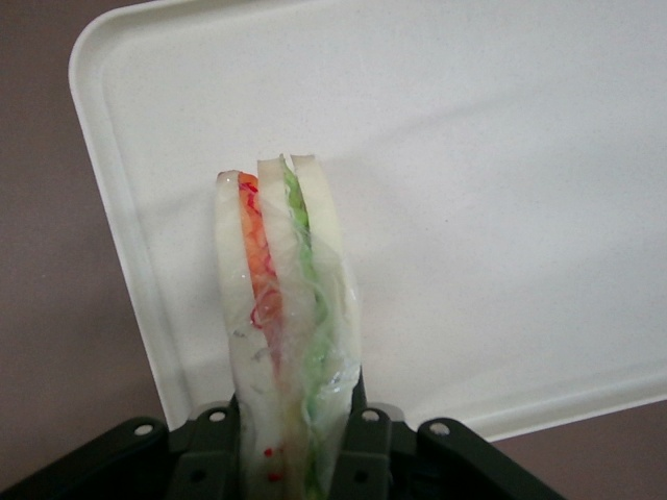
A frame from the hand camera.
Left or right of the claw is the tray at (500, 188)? That's right.
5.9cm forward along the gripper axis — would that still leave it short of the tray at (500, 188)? yep
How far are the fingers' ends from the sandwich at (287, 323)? Around 4.9cm to the sandwich at (287, 323).
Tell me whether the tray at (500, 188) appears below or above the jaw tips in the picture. In the picture, the tray at (500, 188) is above the jaw tips.
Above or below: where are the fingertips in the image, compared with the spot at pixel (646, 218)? In the image, the fingertips are below the spot at pixel (646, 218).
